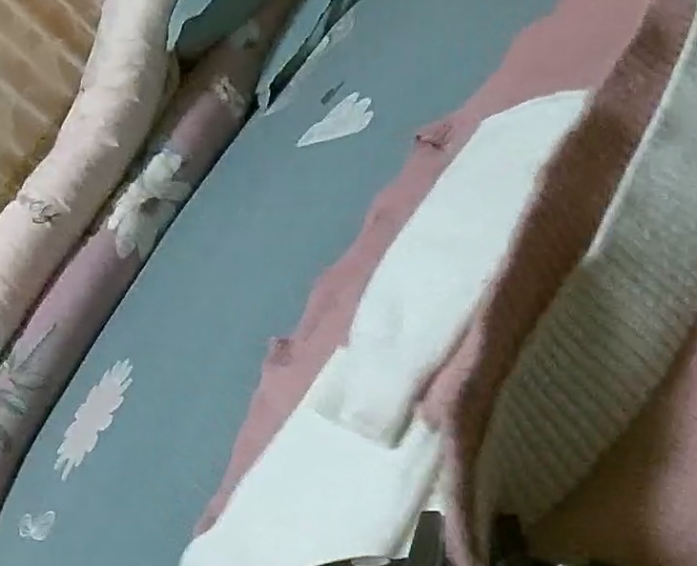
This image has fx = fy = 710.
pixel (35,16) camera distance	212.5 cm
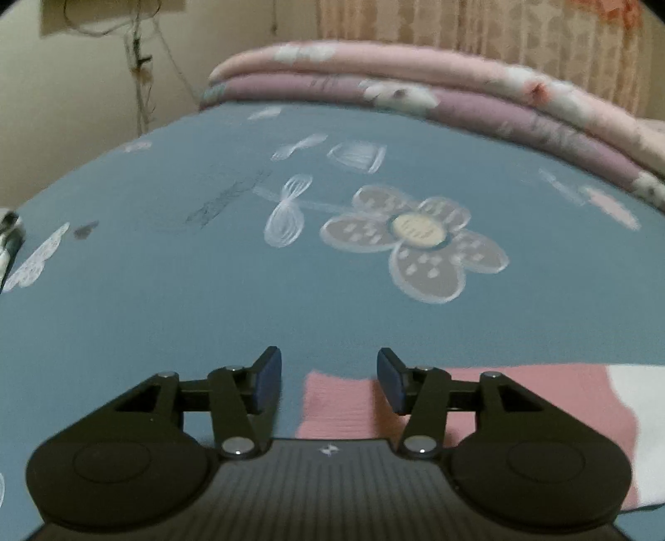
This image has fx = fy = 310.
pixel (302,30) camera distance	174.2 cm
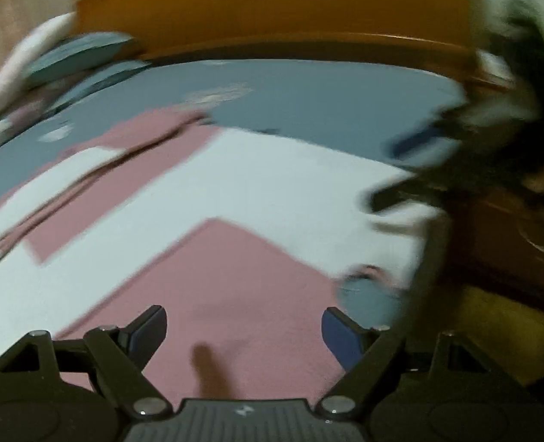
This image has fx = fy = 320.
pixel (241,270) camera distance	21.9 cm
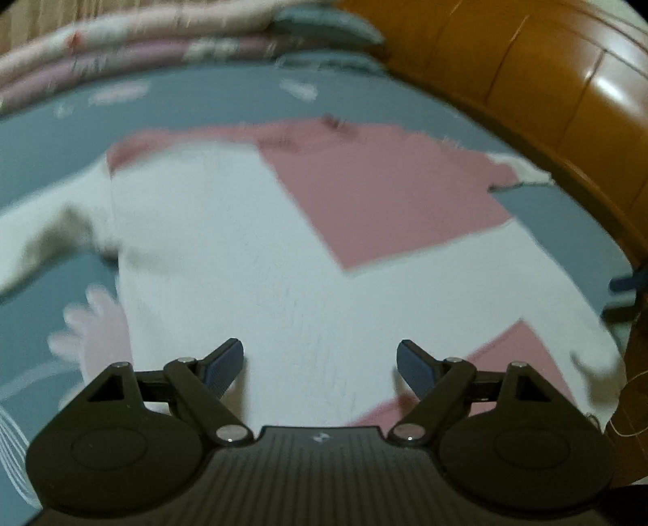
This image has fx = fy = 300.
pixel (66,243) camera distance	17.9 cm
